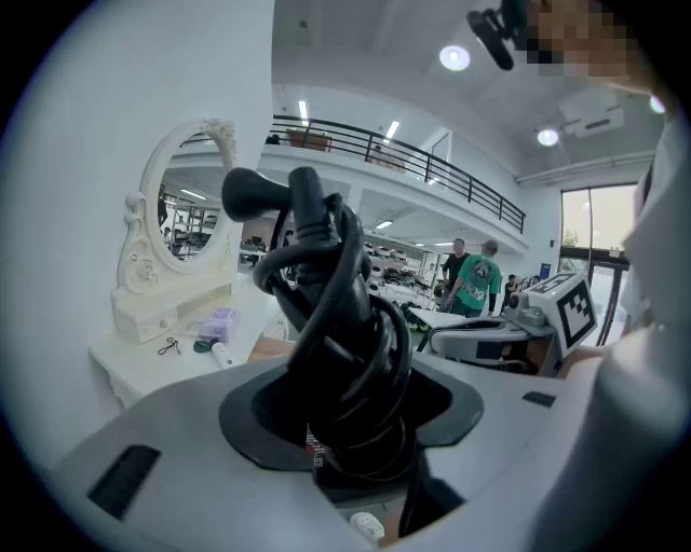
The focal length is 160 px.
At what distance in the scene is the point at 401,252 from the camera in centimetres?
348.3

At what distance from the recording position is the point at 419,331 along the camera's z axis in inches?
113.26

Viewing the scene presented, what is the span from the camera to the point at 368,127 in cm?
328.4

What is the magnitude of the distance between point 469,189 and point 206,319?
4.934 metres

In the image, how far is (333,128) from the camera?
9.651 ft

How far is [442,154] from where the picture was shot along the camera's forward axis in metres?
3.361

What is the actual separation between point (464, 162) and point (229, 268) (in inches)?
215.68

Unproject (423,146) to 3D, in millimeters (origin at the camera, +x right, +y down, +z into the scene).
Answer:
(2072, -3560, 3575)

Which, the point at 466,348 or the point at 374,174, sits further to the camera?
the point at 374,174

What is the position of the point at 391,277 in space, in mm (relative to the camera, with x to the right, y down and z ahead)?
(912, 69, 3415)

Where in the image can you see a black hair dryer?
(328, 322)

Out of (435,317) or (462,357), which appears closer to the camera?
(462,357)

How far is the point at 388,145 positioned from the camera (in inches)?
118.73

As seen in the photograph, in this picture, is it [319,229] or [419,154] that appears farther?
[419,154]

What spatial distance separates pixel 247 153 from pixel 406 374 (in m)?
1.252

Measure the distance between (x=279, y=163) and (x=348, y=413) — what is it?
369.9 centimetres

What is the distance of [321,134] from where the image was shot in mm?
2930

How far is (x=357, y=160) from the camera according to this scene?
2731 millimetres
